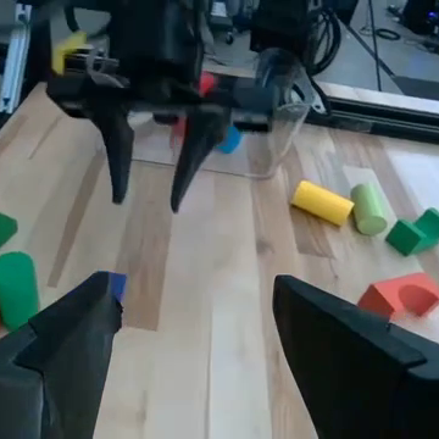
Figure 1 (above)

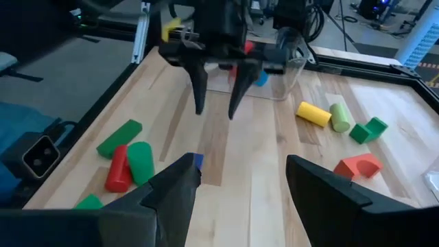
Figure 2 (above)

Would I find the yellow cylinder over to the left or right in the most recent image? Right
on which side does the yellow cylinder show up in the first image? Right
